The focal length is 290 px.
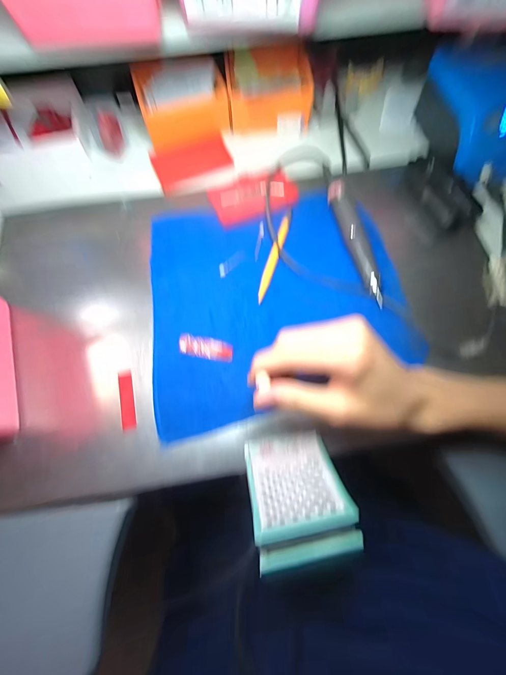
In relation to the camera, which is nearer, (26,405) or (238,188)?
(26,405)

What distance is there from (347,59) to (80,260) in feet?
1.836

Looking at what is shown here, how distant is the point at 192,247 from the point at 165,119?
0.678 ft

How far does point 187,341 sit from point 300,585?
288mm

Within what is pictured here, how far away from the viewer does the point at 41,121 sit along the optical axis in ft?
1.395

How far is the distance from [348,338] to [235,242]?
22.0cm

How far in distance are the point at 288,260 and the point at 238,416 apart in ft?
0.622

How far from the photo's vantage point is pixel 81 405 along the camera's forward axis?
40.2cm

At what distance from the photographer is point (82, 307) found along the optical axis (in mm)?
539

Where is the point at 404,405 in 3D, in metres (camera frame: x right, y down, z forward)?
(0.111, 0.050, 0.208)

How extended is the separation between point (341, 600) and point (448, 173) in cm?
52.5

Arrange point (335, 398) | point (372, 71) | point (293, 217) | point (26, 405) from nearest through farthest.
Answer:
point (335, 398), point (26, 405), point (293, 217), point (372, 71)

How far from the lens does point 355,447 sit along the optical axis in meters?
0.264

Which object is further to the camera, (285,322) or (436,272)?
(436,272)

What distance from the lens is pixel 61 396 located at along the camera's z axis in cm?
36.5

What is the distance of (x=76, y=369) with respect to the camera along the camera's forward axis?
0.408 m

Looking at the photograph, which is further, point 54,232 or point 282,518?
point 54,232

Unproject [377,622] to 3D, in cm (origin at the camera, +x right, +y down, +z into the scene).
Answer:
(12.7, 29.0, 29.1)

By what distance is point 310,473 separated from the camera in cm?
24.7

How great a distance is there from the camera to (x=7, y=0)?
9.74 inches

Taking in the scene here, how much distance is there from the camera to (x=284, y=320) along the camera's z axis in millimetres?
324

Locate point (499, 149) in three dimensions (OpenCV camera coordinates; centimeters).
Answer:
(31.5, -24.0, 36.5)

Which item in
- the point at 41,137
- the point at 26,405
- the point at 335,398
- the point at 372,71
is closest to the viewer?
the point at 335,398
